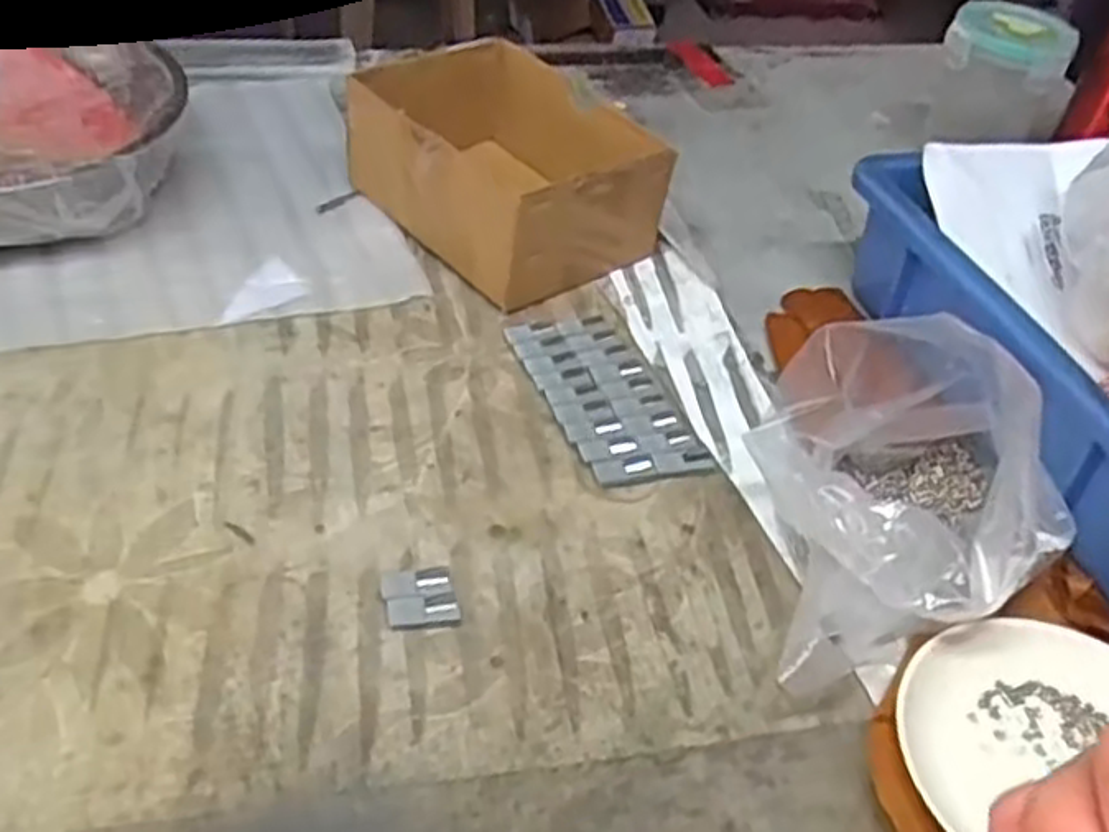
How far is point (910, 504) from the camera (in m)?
0.38
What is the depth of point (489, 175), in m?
0.57
